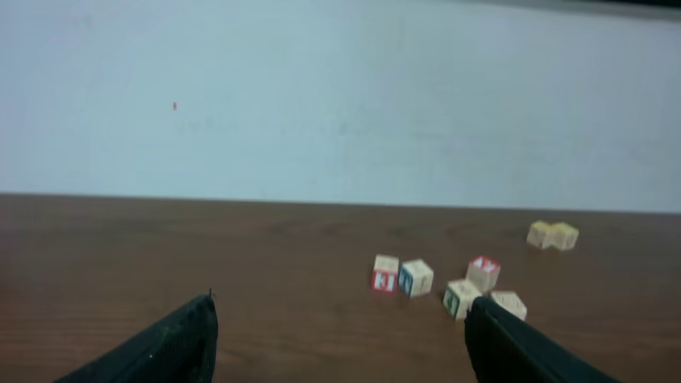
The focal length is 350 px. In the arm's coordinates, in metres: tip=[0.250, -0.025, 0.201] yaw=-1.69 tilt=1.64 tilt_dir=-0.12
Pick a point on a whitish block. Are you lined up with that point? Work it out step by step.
Whitish block: pixel (462, 293)
Spot straight below the gripper: below the image
Gap right in the image ≈ 0.152 m
Gap up in the image ≈ 0.243 m
Image right, in the arm's axes = (cos(yaw), sin(yaw)) = (cos(-1.69), sin(-1.69)) = (-0.119, -0.993)
Image up, in the arm's axes = (-sin(yaw), cos(yaw)) = (0.993, -0.119)
Move = gap right · image right + gap up · image up = 0.152 · (-0.119, -0.993) + 0.243 · (0.993, -0.119) = (0.223, -0.180) m
Target = tip + move = (0.250, -0.025) + (0.223, -0.180) = (0.473, -0.205) m
Distance to move = √(0.223² + (-0.180)²) = 0.287 m
Lined up (within 0.02 m)? 0.287 ≥ 0.02, so no
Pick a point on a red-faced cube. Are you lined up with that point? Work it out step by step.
Red-faced cube: pixel (386, 265)
Spot straight below the gripper: below the image
Gap right in the image ≈ 0.070 m
Gap up in the image ≈ 0.286 m
Image right, in the arm's axes = (cos(yaw), sin(yaw)) = (cos(-1.69), sin(-1.69)) = (-0.119, -0.993)
Image up, in the arm's axes = (-sin(yaw), cos(yaw)) = (0.993, -0.119)
Move = gap right · image right + gap up · image up = 0.070 · (-0.119, -0.993) + 0.286 · (0.993, -0.119) = (0.276, -0.104) m
Target = tip + move = (0.250, -0.025) + (0.276, -0.104) = (0.526, -0.129) m
Distance to move = √(0.276² + (-0.104)²) = 0.295 m
Lined up (within 0.02 m)? 0.295 ≥ 0.02, so no
